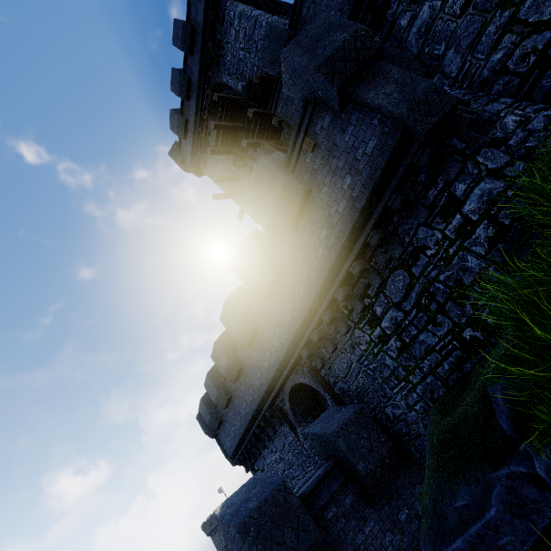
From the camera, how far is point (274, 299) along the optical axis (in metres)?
10.3

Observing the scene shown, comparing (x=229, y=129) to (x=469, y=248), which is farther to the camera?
(x=229, y=129)

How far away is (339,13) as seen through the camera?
28.2 ft

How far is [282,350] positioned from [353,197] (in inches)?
247

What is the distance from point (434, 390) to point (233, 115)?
50.4ft

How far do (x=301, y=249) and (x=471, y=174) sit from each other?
451 cm

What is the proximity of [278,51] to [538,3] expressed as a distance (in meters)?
7.12

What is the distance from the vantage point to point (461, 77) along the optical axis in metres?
7.26

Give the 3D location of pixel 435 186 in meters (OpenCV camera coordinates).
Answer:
(3.30, -1.84, 5.90)

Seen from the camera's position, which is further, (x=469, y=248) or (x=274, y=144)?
(x=274, y=144)

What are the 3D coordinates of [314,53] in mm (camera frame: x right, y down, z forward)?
(840, -4752, 6113)

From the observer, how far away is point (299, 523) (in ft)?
19.9

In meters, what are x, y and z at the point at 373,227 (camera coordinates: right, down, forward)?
(2.32, -1.14, 6.80)

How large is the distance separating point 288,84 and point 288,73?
1.28 feet

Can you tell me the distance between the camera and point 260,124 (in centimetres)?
1346

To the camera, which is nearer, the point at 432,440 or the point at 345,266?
the point at 432,440

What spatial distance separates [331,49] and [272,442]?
50.7 ft

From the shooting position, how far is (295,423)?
12.3 metres

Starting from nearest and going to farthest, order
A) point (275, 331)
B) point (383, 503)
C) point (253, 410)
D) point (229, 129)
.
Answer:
point (383, 503) < point (275, 331) < point (253, 410) < point (229, 129)

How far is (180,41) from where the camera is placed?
56.6 feet

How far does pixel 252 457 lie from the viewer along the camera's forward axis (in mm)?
16461

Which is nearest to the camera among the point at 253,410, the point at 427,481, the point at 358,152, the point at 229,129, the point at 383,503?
the point at 427,481

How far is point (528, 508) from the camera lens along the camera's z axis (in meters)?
3.15
